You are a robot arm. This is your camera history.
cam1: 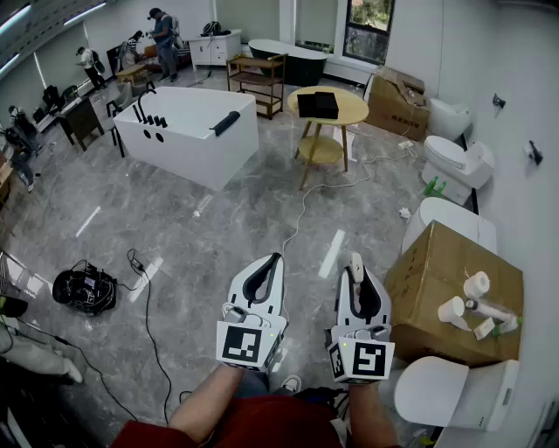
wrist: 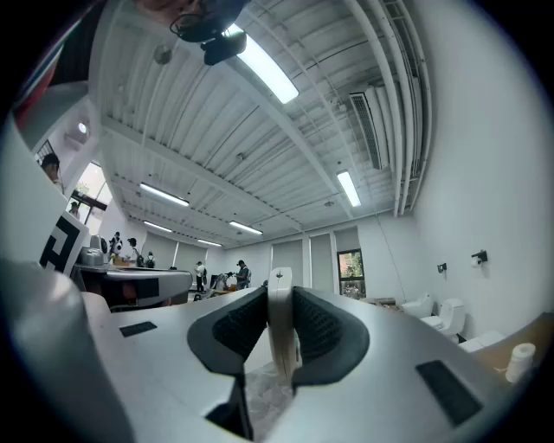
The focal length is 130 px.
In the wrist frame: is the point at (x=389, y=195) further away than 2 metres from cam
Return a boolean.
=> true
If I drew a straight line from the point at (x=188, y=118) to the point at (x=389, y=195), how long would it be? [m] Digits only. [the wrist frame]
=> 4.70
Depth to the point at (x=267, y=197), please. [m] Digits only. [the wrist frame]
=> 3.41
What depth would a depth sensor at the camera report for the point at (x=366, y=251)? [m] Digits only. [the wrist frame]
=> 3.53
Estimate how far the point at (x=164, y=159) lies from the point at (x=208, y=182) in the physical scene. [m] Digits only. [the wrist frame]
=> 1.00
